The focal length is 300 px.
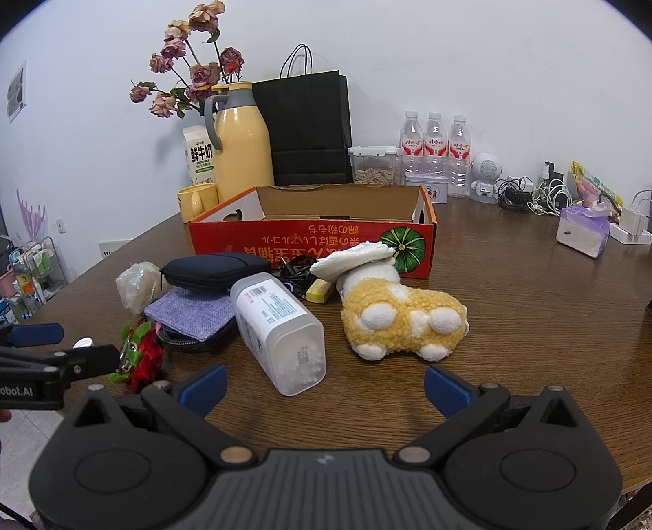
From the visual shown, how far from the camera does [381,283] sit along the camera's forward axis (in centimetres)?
24.3

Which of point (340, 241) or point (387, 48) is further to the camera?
point (387, 48)

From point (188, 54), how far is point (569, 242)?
3.793 feet

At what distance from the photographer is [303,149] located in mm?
693

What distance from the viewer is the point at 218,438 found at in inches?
2.42

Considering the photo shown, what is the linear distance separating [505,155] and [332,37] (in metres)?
0.575

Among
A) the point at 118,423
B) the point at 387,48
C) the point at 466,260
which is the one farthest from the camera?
the point at 387,48

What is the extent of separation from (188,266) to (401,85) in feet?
2.370

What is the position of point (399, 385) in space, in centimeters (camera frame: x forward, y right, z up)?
(22.1, 5.6, -7.0)

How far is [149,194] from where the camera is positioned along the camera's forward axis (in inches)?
38.56

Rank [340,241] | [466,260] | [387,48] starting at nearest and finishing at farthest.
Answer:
1. [340,241]
2. [466,260]
3. [387,48]

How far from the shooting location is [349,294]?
247 millimetres

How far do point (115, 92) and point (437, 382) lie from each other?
1.369m

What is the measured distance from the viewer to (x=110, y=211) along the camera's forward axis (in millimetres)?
1063

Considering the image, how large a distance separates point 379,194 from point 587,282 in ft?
1.298

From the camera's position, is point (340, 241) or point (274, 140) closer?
point (340, 241)

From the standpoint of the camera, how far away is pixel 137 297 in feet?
0.992

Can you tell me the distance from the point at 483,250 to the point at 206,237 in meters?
0.410

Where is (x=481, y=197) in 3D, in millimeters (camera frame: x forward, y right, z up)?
(699, 409, 257)

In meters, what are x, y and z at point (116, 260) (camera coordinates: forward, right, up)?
(0.497, -0.418, 0.067)

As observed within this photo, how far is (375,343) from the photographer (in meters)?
0.228

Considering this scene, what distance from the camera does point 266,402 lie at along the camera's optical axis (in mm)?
215
